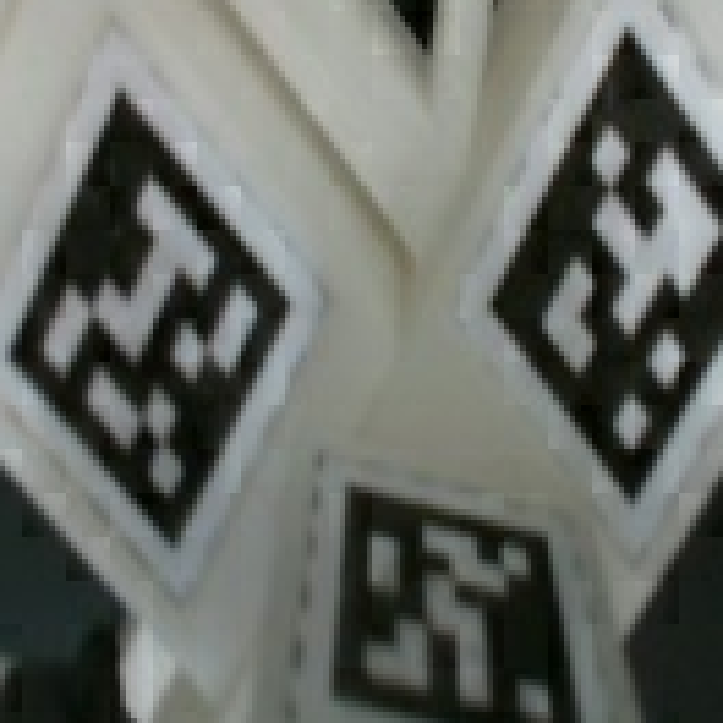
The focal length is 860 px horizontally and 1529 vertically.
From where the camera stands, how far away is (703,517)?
7.57 inches

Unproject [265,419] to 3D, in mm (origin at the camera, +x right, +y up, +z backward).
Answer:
(-11, -4, -97)

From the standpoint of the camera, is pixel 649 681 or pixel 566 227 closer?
pixel 566 227

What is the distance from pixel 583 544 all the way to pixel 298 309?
3.4cm

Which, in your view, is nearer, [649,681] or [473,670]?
[473,670]

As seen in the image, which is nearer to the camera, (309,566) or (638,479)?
(309,566)

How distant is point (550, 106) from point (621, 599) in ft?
0.11

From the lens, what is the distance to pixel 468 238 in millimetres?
90

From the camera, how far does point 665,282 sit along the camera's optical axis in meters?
0.09

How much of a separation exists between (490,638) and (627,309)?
2.9 centimetres

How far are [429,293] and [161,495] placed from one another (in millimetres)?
33

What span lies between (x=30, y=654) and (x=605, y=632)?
0.17m

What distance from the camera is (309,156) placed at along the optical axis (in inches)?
3.75

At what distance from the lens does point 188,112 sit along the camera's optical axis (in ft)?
0.30

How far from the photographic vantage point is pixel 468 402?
94 millimetres

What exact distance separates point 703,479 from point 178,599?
0.06m

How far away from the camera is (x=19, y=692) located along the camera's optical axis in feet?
0.26

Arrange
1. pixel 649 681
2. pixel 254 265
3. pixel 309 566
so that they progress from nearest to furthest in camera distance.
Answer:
pixel 309 566, pixel 254 265, pixel 649 681

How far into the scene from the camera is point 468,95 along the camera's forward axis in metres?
0.10

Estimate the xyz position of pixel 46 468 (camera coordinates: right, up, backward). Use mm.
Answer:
(-35, -7, -100)

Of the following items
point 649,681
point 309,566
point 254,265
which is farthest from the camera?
point 649,681

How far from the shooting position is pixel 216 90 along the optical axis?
9.1 centimetres

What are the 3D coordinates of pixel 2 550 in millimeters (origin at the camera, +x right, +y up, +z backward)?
(-82, -24, -207)
